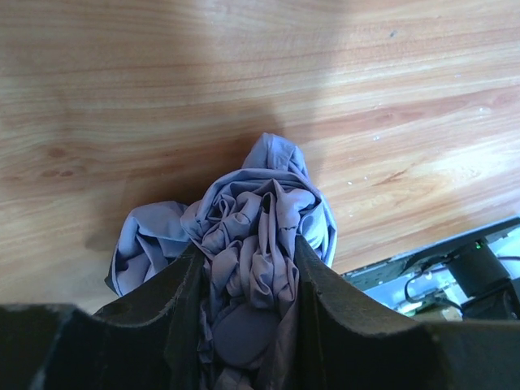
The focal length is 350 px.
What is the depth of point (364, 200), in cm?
24.6
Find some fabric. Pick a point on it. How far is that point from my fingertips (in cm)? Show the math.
Where the fingertips would meet: pixel (249, 239), depth ≈ 14.9 cm
Fabric: pixel (262, 206), depth ≈ 12.5 cm
Forward = object depth − fingertip depth = 12.5 − 14.9 = -2.4 cm
Right of the fingertips ≈ 0.5 cm
Down from the fingertips ≈ -1.4 cm
Distance = √(forward² + right² + down²) = √((-2.4)² + 0.5² + (-1.4)²) = 2.8 cm
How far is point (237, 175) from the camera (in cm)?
12.8
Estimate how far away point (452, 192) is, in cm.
30.4
